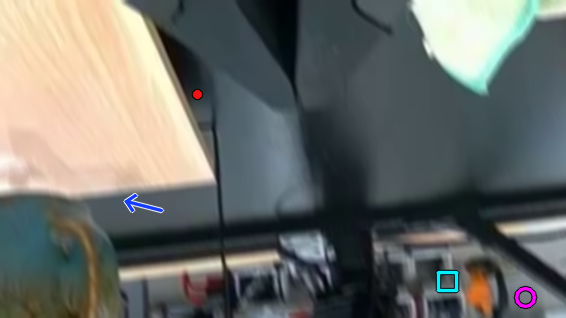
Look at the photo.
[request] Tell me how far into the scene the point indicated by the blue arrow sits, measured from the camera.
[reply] Around 670 mm
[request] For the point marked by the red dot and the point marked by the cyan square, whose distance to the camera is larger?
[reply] The point marked by the cyan square
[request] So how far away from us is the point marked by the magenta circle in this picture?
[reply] Around 4239 mm
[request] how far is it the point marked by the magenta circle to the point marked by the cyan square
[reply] Around 2331 mm
